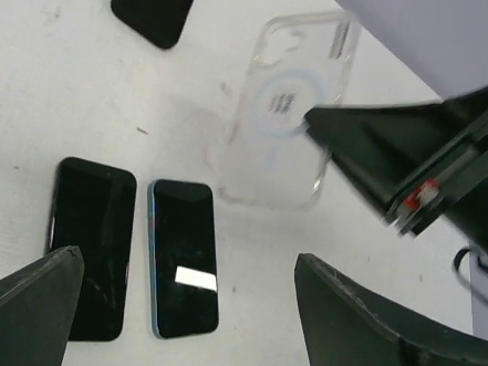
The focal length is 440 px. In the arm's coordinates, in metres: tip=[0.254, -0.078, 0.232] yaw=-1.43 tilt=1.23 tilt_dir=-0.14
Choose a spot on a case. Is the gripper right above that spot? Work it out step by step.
Case: pixel (273, 166)
Spot straight below the gripper: (12, 288)
Gap right in the image ≈ 0.133 m
Gap up in the image ≈ 0.087 m
Image right, in the arm's axes = (cos(yaw), sin(yaw)) = (cos(-1.43), sin(-1.43)) = (0.140, -0.990)
Image up, in the arm's axes = (-sin(yaw), cos(yaw)) = (0.990, 0.140)
Move = gap right × image right + gap up × image up = 0.133 × (0.140, -0.990) + 0.087 × (0.990, 0.140) = (0.105, -0.119) m
Target = tip + move = (0.254, -0.078) + (0.105, -0.119) = (0.359, -0.197) m
Distance to move = √(0.105² + (-0.119)²) = 0.159 m
Lined up (within 0.02 m)? 0.159 ≥ 0.02, so no
